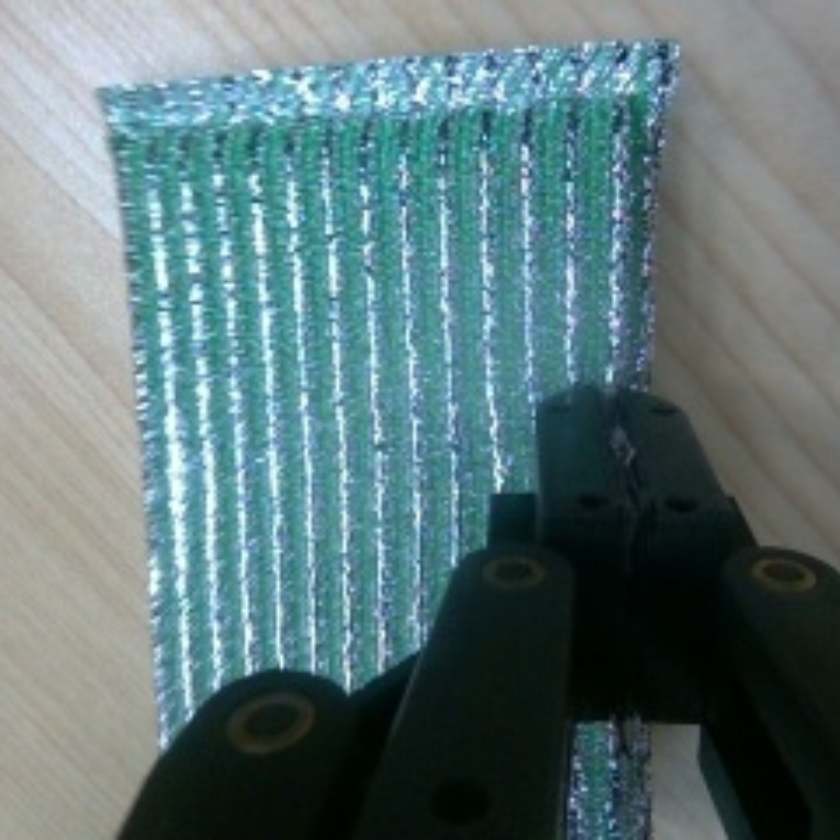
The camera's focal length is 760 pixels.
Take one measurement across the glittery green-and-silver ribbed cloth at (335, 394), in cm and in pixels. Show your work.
Actual size ~ 8.1 cm
Edges: (142, 412), (644, 366)
Apparent size = sqrt((644 - 142)**2 + (412 - 366)**2) = 504 px
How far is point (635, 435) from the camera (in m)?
0.094
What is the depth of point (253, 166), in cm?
11.0
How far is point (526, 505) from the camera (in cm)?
9.4
